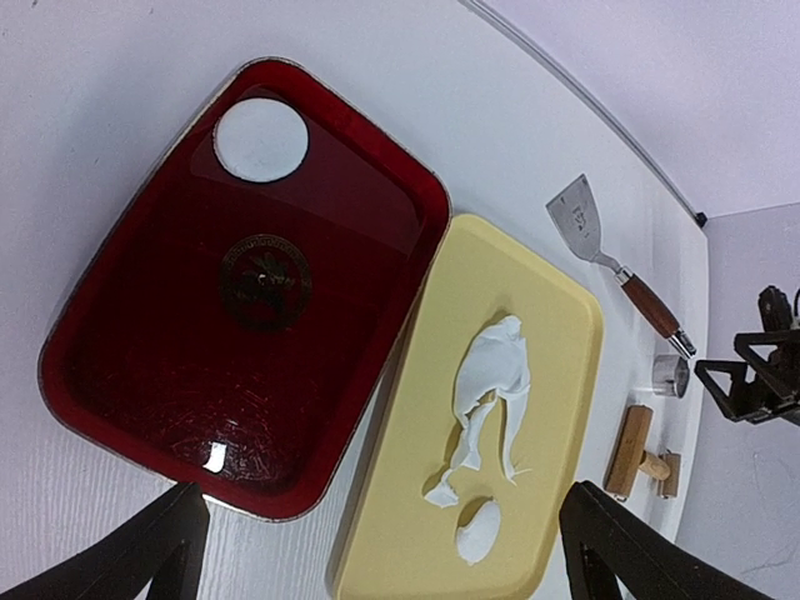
To be in line with the red tray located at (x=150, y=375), the fingertips should slide 12.5 centimetres to the left.
The dumpling wrappers are located 20.9 centimetres from the end effector's fingertips.
In the gripper's forward direction, the gap from the tips to the red tray measures 9.5 centimetres.
